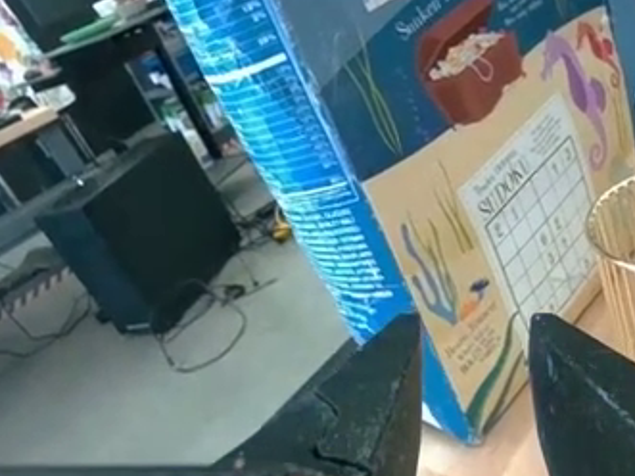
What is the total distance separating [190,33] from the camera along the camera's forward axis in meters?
0.225

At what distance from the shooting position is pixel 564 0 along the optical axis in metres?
0.302

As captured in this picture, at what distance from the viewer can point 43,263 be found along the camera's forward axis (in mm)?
3162

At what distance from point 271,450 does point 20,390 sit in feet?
9.372

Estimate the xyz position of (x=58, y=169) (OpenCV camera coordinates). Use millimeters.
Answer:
(-1167, -314, 3070)

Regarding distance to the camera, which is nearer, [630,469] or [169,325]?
[630,469]

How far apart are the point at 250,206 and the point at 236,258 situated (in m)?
0.303

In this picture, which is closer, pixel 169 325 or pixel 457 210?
pixel 457 210

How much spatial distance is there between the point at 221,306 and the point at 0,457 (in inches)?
33.90

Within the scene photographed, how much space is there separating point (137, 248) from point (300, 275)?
1.980 feet

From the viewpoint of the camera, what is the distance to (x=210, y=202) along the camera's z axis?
264.0 centimetres

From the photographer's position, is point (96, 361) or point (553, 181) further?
point (96, 361)

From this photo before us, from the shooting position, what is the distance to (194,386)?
212.3cm

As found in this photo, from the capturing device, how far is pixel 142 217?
8.015ft

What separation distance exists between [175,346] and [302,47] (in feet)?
7.490

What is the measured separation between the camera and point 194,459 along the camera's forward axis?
1808 millimetres

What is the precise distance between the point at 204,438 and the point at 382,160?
1769mm

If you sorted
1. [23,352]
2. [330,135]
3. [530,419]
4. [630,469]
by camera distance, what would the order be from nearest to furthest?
1. [630,469]
2. [330,135]
3. [530,419]
4. [23,352]

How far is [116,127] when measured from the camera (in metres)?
3.498

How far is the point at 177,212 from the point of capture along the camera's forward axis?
2543 millimetres

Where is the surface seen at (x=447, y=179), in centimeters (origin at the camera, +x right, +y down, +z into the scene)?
(5.7, -2.5, 26.6)

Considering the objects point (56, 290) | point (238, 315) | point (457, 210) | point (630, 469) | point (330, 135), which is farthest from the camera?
point (56, 290)

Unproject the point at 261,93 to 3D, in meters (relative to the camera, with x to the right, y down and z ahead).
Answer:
(-0.019, -0.052, 0.229)
